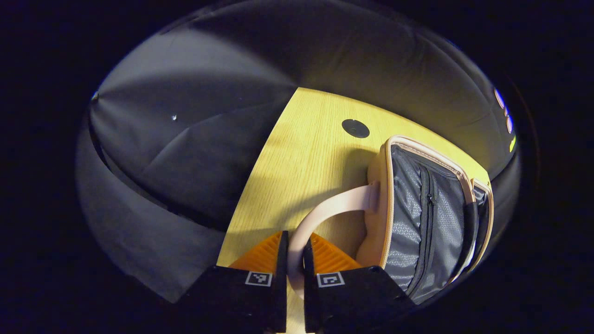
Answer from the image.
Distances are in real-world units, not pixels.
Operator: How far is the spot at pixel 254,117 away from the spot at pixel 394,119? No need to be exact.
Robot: 35 cm
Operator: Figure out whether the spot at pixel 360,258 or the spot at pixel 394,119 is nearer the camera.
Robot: the spot at pixel 360,258
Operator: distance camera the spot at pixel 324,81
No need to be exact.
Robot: 28 cm
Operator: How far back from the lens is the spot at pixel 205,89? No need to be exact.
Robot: 21 cm
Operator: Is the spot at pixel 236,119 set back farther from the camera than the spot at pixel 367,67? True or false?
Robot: true
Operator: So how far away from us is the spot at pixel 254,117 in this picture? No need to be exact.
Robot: 31 cm
